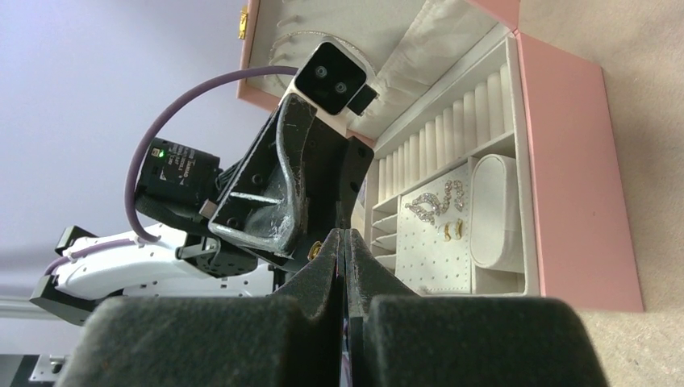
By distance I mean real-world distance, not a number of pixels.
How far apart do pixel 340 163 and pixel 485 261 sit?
0.353 ft

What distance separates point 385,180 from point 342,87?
0.168 metres

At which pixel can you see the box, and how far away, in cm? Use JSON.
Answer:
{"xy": [573, 177], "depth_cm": 20.6}

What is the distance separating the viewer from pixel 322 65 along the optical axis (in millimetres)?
248

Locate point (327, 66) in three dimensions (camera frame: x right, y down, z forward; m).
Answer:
(-0.015, -0.094, 0.249)

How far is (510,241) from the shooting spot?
0.647 ft

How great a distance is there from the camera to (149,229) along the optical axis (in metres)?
0.372

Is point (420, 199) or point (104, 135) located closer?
point (420, 199)

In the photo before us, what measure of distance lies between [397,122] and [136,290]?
1.242 ft

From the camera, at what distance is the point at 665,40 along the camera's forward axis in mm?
215

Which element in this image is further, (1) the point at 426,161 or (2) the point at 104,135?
(2) the point at 104,135

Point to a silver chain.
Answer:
[435, 201]

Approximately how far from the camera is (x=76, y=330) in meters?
0.869

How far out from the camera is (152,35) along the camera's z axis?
2.005ft

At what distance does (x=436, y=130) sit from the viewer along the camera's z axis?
31.7 cm

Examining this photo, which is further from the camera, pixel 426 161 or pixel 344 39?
pixel 426 161

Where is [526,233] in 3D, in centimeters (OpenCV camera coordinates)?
(9.4, 1.8, 18.5)

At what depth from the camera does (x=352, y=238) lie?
0.424 feet

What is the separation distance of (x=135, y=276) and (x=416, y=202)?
31.8cm
